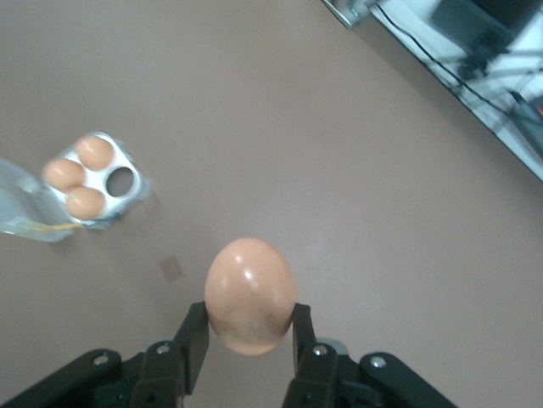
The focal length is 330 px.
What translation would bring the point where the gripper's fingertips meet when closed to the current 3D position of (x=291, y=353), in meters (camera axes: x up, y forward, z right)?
(-0.123, 0.242, 0.033)

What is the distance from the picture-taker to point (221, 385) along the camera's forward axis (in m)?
0.398

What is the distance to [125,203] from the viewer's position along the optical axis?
42.4cm

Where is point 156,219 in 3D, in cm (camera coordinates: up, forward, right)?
(-1.9, 44.0, -15.7)

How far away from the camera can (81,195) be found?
38.5 cm

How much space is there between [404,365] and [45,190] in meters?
0.451

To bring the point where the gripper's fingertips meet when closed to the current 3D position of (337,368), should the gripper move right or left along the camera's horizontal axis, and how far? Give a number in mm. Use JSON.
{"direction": "right", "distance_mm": 32}

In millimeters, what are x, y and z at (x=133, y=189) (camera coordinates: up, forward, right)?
(21, 418, -179)

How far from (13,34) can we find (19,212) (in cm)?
35.0

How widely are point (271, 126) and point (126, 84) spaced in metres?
0.224

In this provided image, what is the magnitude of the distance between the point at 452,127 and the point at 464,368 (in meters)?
0.317

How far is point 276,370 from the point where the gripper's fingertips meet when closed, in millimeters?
277

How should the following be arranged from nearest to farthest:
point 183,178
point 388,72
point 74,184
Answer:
point 74,184
point 183,178
point 388,72

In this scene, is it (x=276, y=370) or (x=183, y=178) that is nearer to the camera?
(x=276, y=370)

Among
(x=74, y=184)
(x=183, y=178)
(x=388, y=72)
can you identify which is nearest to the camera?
(x=74, y=184)

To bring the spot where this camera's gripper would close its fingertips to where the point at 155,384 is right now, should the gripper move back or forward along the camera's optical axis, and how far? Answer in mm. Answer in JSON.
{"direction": "back", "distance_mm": 70}

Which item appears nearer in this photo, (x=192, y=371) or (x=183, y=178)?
(x=192, y=371)

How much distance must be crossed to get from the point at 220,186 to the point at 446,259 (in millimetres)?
315

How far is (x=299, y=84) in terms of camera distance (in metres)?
0.479

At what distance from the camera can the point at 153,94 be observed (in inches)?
18.81

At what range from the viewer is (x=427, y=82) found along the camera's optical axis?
47.8 centimetres

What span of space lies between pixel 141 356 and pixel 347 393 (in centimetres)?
7.3

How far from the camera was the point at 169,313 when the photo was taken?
0.415m

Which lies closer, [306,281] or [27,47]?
[306,281]

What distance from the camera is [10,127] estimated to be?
46.9cm

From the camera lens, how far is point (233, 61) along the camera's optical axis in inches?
19.20

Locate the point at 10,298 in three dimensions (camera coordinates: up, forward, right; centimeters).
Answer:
(-12.0, 41.9, -33.9)
